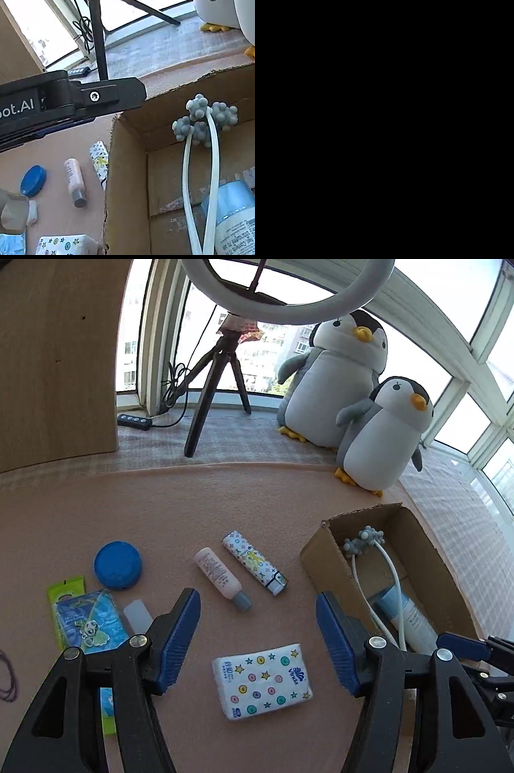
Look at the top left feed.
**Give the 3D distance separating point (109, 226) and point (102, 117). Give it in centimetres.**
23.8

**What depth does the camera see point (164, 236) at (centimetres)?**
21.9

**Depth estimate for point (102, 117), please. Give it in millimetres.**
408

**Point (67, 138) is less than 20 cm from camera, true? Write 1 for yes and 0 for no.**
0

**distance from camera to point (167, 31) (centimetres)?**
51.3

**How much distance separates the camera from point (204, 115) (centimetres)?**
22.9

